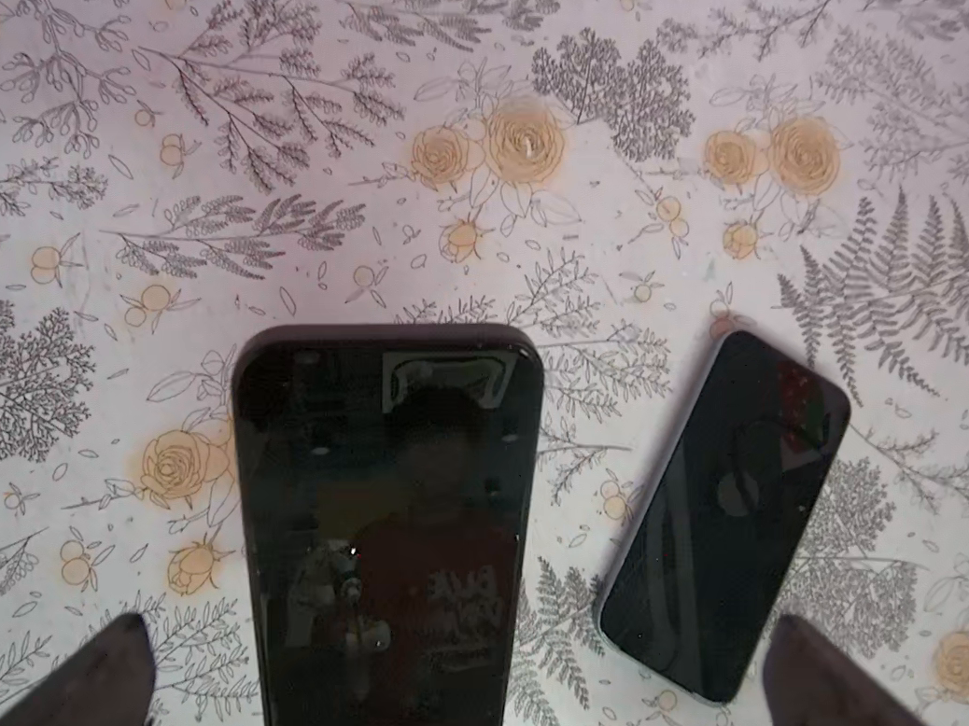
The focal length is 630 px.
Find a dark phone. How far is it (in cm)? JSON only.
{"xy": [386, 424], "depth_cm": 14.1}
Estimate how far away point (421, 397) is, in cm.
14.0
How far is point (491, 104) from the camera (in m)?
0.295
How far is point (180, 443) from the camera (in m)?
0.257
